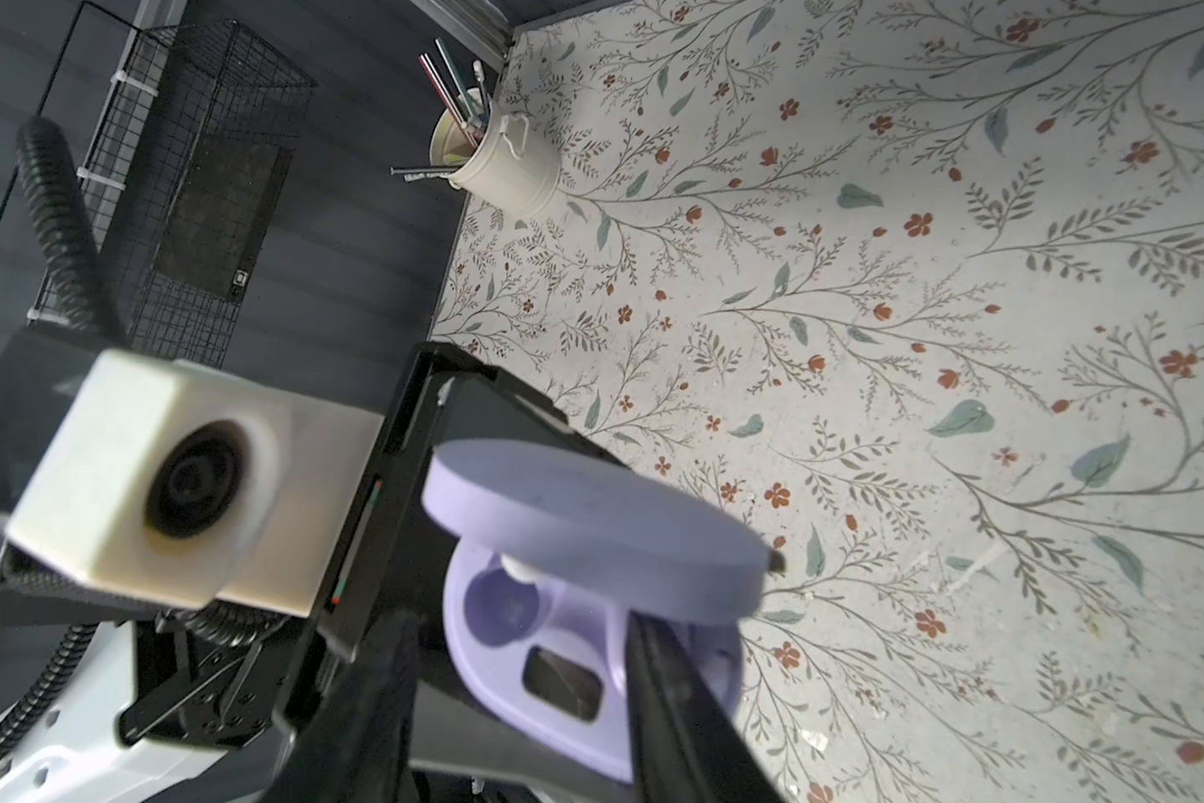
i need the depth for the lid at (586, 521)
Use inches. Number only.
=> 3.3
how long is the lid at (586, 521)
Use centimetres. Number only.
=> 5.4
